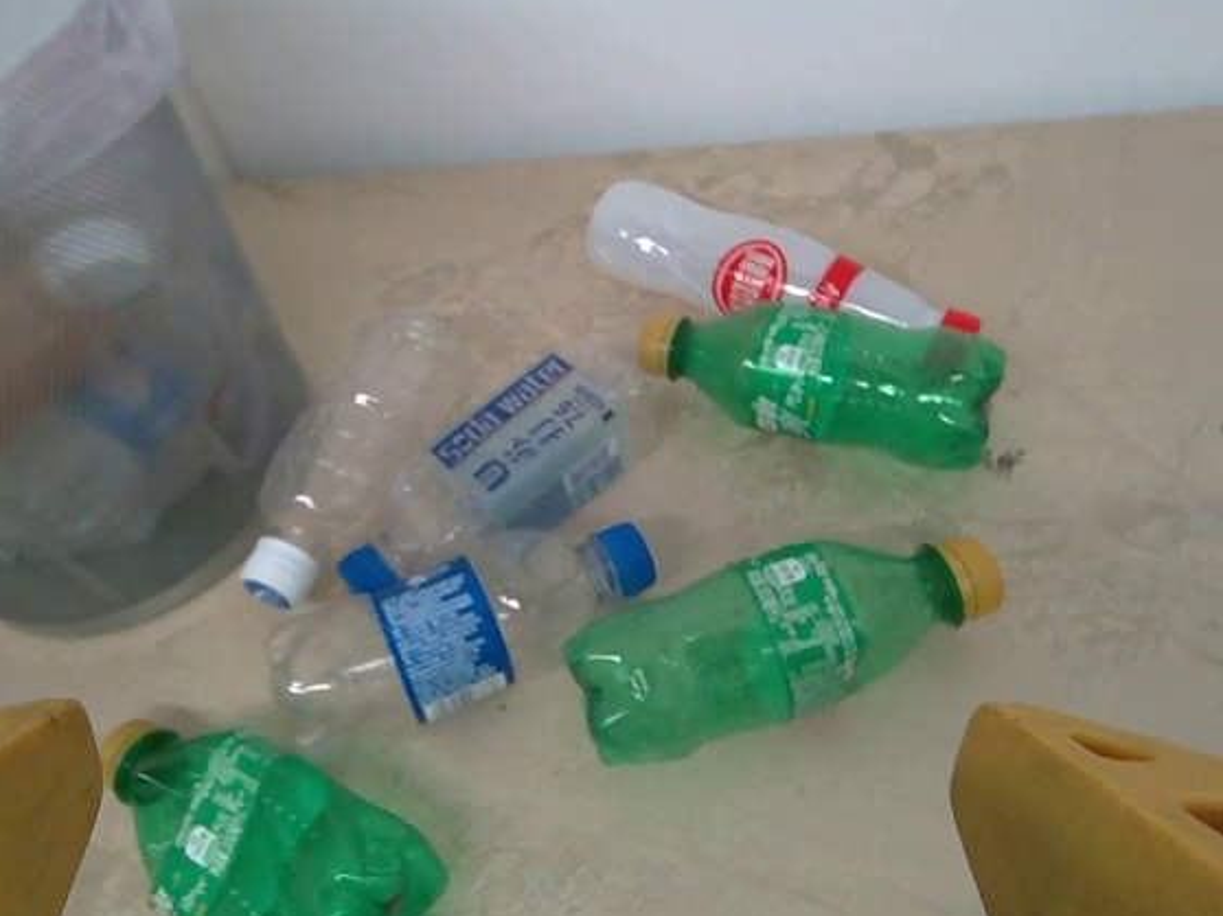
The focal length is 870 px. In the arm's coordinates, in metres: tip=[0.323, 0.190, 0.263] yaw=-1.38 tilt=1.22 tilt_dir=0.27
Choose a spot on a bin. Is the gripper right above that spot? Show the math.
Bin: at (20, 395)
Where the gripper would land: below the image
Offset right in the image ≈ -0.211 m
Offset up in the image ≈ 0.182 m
Image right, in the arm's axes = (cos(yaw), sin(yaw)) = (cos(-1.38), sin(-1.38)) = (0.190, -0.982)
Image up, in the arm's axes = (-sin(yaw), cos(yaw)) = (0.982, 0.190)
Move = offset right × image right + offset up × image up = -0.211 × (0.190, -0.982) + 0.182 × (0.982, 0.190) = (0.139, 0.242) m
Target = tip + move = (0.323, 0.190) + (0.139, 0.242) = (0.462, 0.432) m
Distance to move = √(0.139² + 0.242²) = 0.279 m
Lined up (within 0.02 m)? 0.279 ≥ 0.02, so no
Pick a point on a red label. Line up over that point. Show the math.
Red label: at (744, 264)
Where the gripper would land: below the image
Offset right in the image ≈ 0.068 m
Offset up in the image ≈ 0.322 m
Image right, in the arm's axes = (cos(yaw), sin(yaw)) = (cos(-1.38), sin(-1.38)) = (0.190, -0.982)
Image up, in the arm's axes = (-sin(yaw), cos(yaw)) = (0.982, 0.190)
Move = offset right × image right + offset up × image up = 0.068 × (0.190, -0.982) + 0.322 × (0.982, 0.190) = (0.329, -0.006) m
Target = tip + move = (0.323, 0.190) + (0.329, -0.006) = (0.652, 0.184) m
Distance to move = √(0.329² + (-0.006)²) = 0.329 m
Lined up to begin with (within 0.02 m)? 0.329 ≥ 0.02, so no
